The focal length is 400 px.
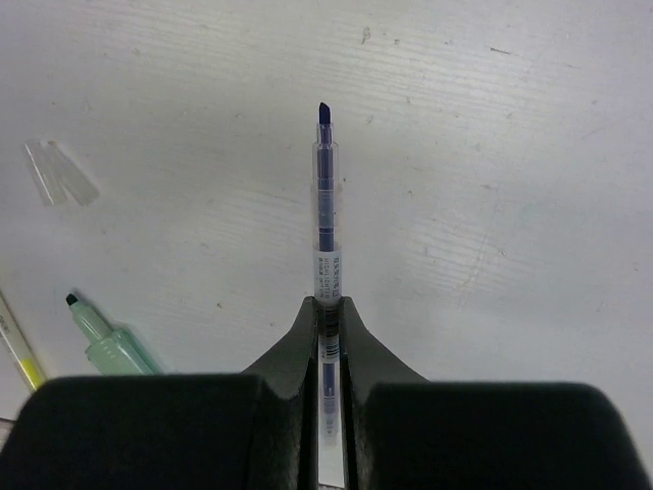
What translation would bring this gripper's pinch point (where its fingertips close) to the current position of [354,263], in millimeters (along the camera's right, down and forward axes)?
(12, -11, 69)

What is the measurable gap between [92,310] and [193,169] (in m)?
0.104

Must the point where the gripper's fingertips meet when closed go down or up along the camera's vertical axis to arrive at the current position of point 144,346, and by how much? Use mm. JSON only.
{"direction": "down", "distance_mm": 39}

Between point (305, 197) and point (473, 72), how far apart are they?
0.331 ft

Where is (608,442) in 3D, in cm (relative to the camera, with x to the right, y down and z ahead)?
(2.2, 1.5, 3.1)

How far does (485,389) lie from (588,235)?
212 millimetres

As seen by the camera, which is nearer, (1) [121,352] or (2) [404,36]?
(2) [404,36]

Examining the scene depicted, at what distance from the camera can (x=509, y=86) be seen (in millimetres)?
189

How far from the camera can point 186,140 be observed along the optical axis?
0.203 m

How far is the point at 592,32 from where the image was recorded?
18.1cm

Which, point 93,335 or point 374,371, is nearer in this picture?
point 374,371

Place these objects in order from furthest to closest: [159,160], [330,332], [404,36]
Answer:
[159,160] > [404,36] > [330,332]

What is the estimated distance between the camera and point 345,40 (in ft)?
0.614

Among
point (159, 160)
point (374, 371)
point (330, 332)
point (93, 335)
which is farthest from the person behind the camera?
point (93, 335)

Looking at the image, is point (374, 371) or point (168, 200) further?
point (168, 200)

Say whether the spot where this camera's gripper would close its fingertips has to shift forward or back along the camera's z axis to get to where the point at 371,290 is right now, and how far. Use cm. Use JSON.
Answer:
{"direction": "forward", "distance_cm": 7.3}

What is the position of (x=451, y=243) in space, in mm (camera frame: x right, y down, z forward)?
(62, -4, 212)

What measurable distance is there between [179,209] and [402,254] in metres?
0.122

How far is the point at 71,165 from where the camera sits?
0.210 metres

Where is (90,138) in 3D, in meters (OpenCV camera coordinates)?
(-0.126, -0.058, 0.205)

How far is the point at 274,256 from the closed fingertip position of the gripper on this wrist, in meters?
0.078

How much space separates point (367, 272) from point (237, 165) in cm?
8.9

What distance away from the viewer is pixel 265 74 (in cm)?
19.3

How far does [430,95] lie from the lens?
0.192 m

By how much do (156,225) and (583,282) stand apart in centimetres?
23.3

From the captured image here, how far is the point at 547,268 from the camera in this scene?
21.4 centimetres

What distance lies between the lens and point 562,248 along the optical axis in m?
0.211
